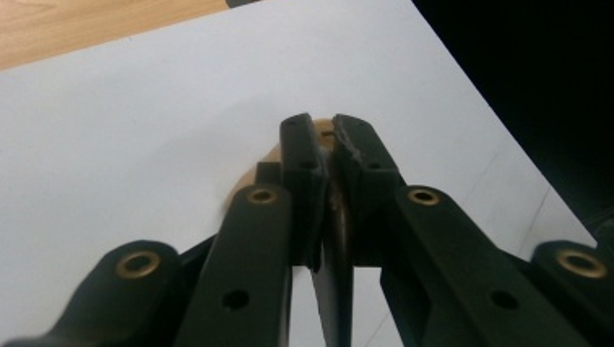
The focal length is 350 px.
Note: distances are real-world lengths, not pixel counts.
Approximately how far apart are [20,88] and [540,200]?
0.57m

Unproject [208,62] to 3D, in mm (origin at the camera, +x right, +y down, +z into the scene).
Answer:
(-82, -93, 293)

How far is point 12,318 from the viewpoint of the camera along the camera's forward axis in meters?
0.17

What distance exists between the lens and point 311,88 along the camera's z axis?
34.3cm

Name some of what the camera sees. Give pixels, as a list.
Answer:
- tan cup (320,130)

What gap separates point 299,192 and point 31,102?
21.7cm

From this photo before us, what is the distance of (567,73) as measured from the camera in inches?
26.10

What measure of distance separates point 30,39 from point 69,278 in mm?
176

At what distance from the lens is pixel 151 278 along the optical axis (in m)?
0.06

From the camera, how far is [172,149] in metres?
0.25

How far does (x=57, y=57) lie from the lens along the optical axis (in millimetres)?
233

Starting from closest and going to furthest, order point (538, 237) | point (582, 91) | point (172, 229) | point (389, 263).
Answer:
point (389, 263) → point (172, 229) → point (538, 237) → point (582, 91)

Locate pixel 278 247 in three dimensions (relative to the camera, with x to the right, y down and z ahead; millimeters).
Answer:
(-5, 14, 66)

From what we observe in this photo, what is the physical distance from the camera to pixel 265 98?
31.0 cm

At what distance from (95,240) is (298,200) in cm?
17.3

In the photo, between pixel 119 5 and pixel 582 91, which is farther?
pixel 582 91

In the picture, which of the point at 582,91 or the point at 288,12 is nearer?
the point at 288,12

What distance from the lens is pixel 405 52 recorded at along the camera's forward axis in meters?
0.45
